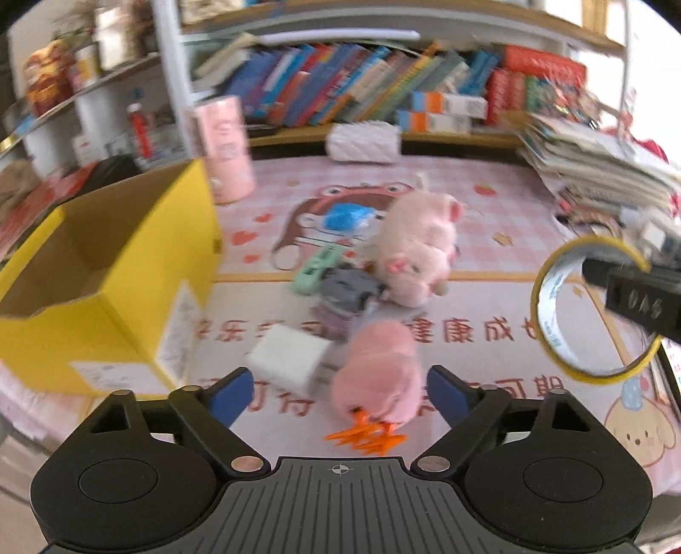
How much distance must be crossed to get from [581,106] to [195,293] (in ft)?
2.56

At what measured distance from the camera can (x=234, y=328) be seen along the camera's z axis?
0.912ft

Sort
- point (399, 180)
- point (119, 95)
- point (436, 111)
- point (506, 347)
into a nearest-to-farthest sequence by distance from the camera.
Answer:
1. point (506, 347)
2. point (399, 180)
3. point (436, 111)
4. point (119, 95)

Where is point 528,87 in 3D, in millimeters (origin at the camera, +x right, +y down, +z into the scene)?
(427, -475, 522)

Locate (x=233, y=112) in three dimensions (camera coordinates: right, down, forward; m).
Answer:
(-0.158, -0.265, 0.390)

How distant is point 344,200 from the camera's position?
435 mm

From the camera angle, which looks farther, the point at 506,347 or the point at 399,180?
the point at 399,180

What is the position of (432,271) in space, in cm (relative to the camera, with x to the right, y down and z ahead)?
(7.3, -1.8, 25.2)

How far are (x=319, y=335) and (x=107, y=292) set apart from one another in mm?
170

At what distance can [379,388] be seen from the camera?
0.17 meters

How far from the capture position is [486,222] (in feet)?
1.24

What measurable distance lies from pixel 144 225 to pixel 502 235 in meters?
0.38

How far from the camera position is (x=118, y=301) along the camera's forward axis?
0.16 m

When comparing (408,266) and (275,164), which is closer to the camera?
(408,266)

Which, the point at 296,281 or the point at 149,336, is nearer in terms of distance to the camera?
the point at 149,336

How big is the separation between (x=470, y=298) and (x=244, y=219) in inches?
12.22

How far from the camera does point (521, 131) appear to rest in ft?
1.81

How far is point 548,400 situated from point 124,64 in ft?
2.78

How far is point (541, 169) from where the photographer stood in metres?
0.38

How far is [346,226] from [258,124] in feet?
1.42

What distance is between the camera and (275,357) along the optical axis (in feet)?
0.73

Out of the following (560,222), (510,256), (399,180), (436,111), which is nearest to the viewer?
(510,256)

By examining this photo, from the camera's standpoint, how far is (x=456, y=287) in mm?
297
